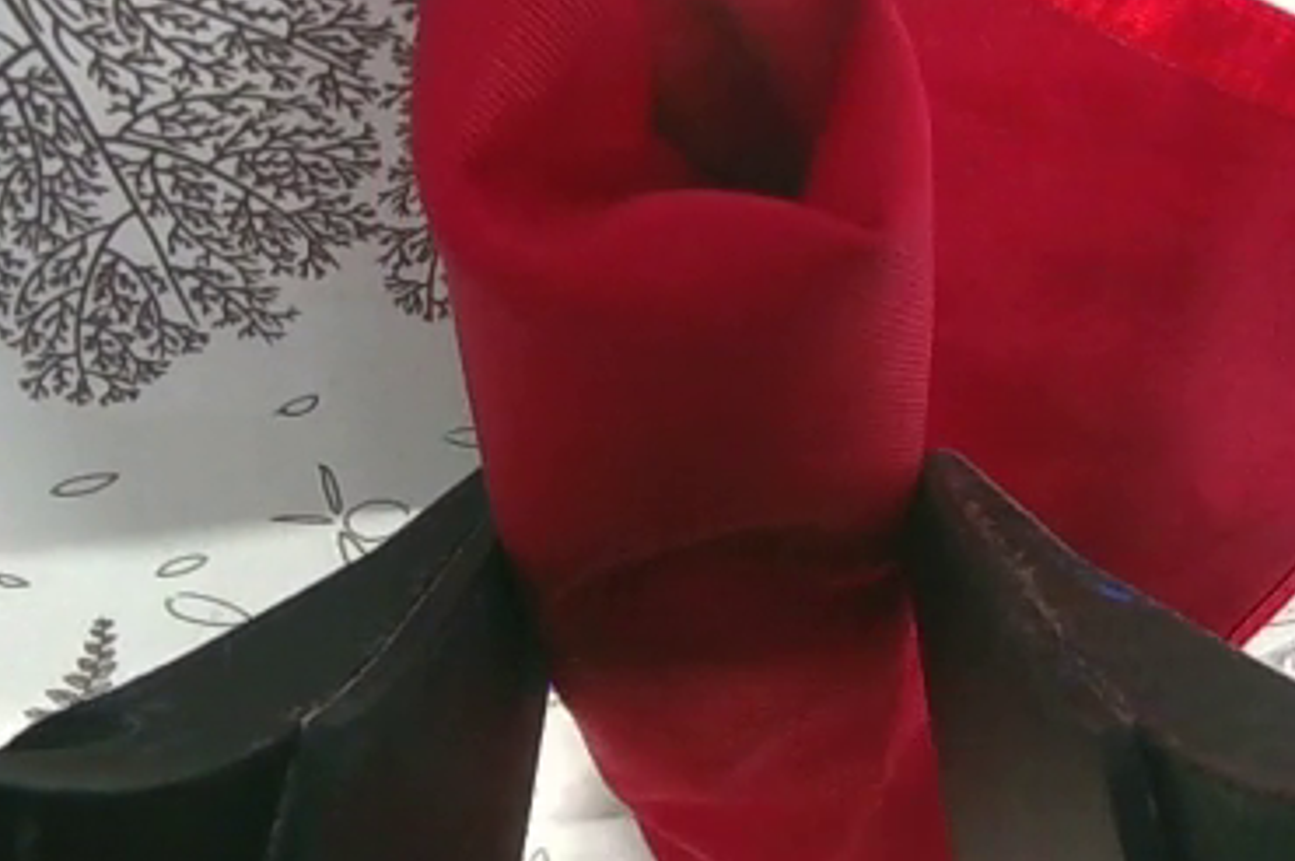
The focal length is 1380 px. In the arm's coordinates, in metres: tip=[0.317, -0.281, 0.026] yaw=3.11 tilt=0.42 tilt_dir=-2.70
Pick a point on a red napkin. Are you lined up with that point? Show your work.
Red napkin: at (834, 162)
Spot straight below the gripper: (729, 479)
Error right in the image ≈ 0.008 m
Error up in the image ≈ 0.043 m
Image right, in the arm's axes = (cos(yaw), sin(yaw)) = (cos(3.11), sin(3.11)) = (-1.000, 0.032)
Image up, in the arm's axes = (-sin(yaw), cos(yaw)) = (-0.032, -1.000)
Move = error right × image right + error up × image up = 0.008 × (-1.000, 0.032) + 0.043 × (-0.032, -1.000) = (-0.009, -0.043) m
Goal = tip + move = (0.317, -0.281) + (-0.009, -0.043) = (0.308, -0.324) m
Distance to move = √((-0.009)² + (-0.043)²) = 0.044 m
Lined up (within 0.02 m)? 0.044 ≥ 0.02, so no
